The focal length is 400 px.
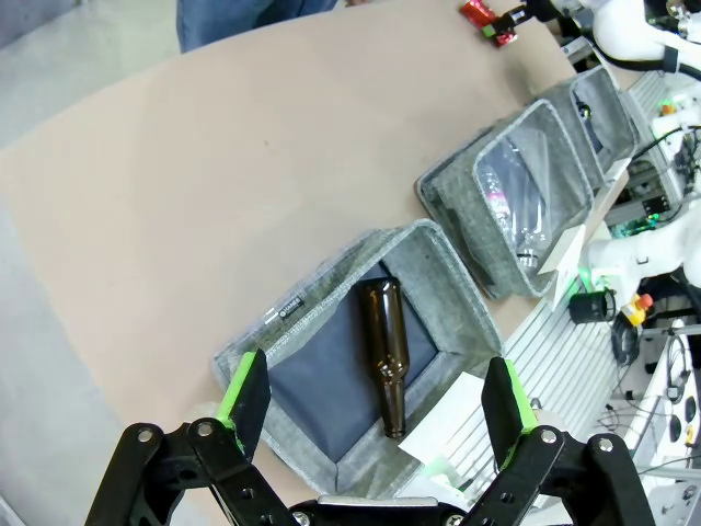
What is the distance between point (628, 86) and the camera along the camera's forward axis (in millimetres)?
1377

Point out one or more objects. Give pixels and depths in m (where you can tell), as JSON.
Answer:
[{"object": "bottle basket", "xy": [438, 263], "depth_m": 0.473}, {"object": "red can", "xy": [482, 14]}]

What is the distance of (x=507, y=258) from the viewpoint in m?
0.507

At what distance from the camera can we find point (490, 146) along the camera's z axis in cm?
50.3

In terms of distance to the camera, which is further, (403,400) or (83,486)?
(83,486)

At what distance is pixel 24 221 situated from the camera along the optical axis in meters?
0.345

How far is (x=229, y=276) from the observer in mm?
444

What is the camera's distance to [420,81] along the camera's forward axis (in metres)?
0.604

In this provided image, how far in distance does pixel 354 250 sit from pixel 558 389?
0.686 m

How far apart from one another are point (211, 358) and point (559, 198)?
647mm

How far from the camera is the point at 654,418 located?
89.9cm

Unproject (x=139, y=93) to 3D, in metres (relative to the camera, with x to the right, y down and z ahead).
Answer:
(-0.265, -0.220, 0.418)

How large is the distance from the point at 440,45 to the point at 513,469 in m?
0.736

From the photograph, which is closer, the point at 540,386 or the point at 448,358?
the point at 448,358

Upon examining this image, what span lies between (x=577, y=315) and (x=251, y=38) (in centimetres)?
93.4

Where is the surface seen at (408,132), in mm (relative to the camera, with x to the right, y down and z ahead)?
(87, -208, 577)

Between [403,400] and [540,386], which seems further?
[540,386]

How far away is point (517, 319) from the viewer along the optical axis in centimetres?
62.8
